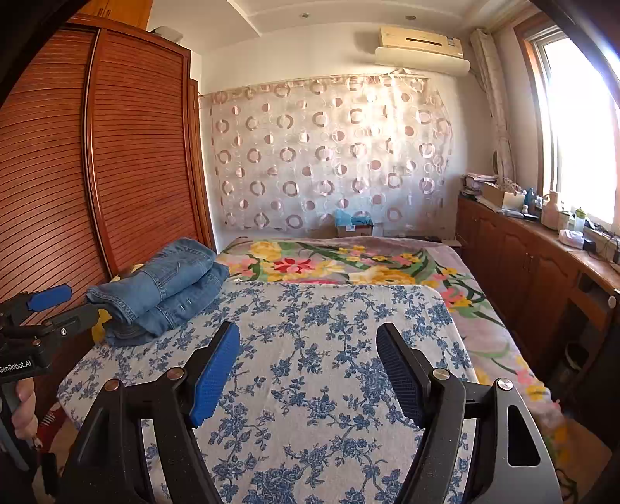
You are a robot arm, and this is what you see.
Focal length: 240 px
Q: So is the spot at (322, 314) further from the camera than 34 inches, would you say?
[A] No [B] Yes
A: A
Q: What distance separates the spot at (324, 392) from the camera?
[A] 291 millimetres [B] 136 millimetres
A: A
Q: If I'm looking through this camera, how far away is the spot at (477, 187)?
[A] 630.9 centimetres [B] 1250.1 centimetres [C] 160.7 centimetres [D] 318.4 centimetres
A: C
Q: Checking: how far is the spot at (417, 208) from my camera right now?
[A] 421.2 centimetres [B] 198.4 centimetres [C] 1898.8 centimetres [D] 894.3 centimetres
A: B
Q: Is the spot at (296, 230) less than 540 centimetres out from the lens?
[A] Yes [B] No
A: A
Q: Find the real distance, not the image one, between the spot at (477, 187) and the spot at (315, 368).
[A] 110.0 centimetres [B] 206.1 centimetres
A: B
